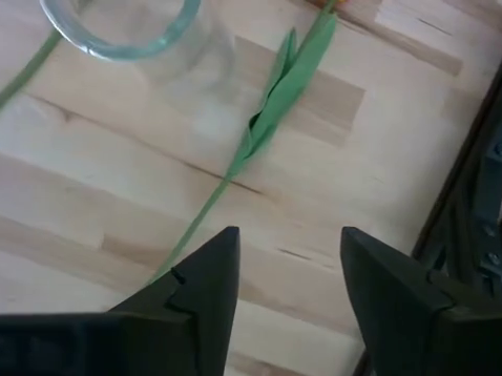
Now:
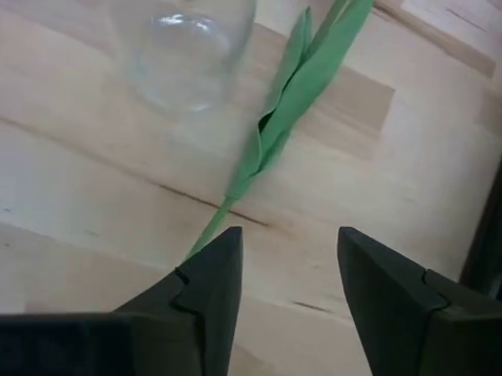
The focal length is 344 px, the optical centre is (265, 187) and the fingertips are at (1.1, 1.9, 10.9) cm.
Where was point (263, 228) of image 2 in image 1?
[257, 195]
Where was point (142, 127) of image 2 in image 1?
[171, 123]
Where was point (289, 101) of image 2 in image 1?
[272, 104]
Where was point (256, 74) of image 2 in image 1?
[252, 82]
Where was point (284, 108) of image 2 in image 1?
[268, 110]
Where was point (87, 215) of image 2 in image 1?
[137, 181]
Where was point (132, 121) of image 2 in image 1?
[164, 119]
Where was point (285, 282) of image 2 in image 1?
[274, 234]
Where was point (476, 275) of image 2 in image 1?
[427, 241]
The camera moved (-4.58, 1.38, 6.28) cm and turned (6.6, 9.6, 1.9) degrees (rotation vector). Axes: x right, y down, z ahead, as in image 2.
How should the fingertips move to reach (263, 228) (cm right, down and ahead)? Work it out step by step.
Match in image 1: (257, 195)
Lens distortion: small
Without the rotation = (257, 195) rotated by (-6.6, -9.6, -1.9) degrees = (199, 237)
Disparity in x = 199 − 263 = -64 px
Pixels from centre = 199 − 265 = -66 px
Depth = (focal length × move right − pixels from centre × move ahead) / disparity = (344 × (-4.58) − (-66) × 6.28) / (-64) = (-1575.52 − (-414.48)) / (-64) = -1161.04 / (-64) = 18.1 cm
Right of the camera = (x − centre x) × depth / focal length = (263 − 265) × 18.1 / 344 = -0.1 cm
Down from the camera = (y − centre y) × depth / focal length = (228 − 187) × 18.1 / 344 = 2.2 cm
Offset = (right, down, depth) − fingertips = (-0.1, 2.2, 18.1) − (1.1, 1.9, 10.9) = (-1.2, 0.3, 7.2) cm
Between the fingers? no
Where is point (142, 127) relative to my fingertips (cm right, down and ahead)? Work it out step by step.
Match in image 1: (171, 123)
Lens distortion: small
Without the rotation = (171, 123) rotated by (-6.6, -9.6, -1.9) degrees = (106, 165)
Disparity in y = 165 − 127 = 38 px
Pixels from centre = 165 − 187 = -22 px
Depth = (focal length × move down − pixels from centre × move ahead) / disparity = (344 × 1.38 − (-22) × 6.28) / 38 = (474.72 − (-138.16)) / 38 = 612.88 / 38 = 16.1 cm
Right of the camera = (x − centre x) × depth / focal length = (142 − 265) × 16.1 / 344 = -5.8 cm
Down from the camera = (y − centre y) × depth / focal length = (127 − 187) × 16.1 / 344 = -2.8 cm
Offset = (right, down, depth) − fingertips = (-5.8, -2.8, 16.1) − (1.1, 1.9, 10.9) = (-6.9, -4.7, 5.2) cm
Between the fingers? no
